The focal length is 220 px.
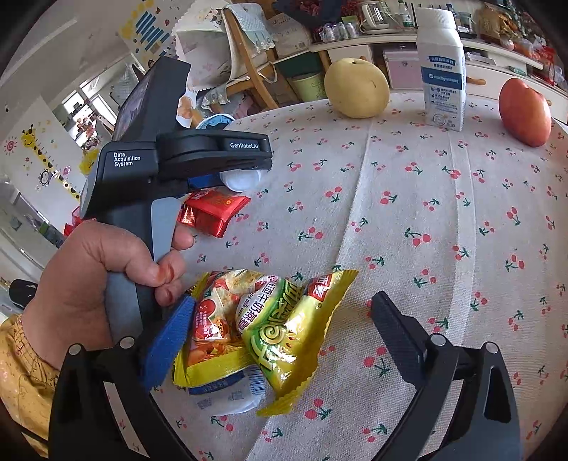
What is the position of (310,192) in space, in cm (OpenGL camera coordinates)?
(2.2, 3.7, -18.8)

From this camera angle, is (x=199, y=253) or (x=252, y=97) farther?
(x=252, y=97)

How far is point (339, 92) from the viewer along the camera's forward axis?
208mm

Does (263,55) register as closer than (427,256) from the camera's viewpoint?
No

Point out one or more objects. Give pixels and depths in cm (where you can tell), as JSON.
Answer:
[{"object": "red wrapper", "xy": [212, 210], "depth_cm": 20.4}, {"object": "upright white milk bottle", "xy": [442, 71]}, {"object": "yellow pear", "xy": [356, 88], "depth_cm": 19.2}, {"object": "red tomato", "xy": [525, 111]}, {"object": "small white cup", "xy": [231, 396]}]

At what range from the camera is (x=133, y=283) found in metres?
0.10

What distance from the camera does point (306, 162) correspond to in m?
0.22

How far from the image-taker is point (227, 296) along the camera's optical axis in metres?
0.11

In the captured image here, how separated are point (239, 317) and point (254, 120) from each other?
360 millimetres

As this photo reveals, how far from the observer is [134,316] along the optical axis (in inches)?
3.95

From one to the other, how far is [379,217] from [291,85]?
1518mm

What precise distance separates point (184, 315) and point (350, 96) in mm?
256

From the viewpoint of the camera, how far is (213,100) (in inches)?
46.38

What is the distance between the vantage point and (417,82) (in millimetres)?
788

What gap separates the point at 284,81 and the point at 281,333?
1.62 metres

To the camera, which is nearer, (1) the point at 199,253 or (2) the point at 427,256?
(2) the point at 427,256

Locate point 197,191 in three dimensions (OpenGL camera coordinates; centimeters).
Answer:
(-10.0, 4.9, -23.1)

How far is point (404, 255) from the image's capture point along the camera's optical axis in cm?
12.3
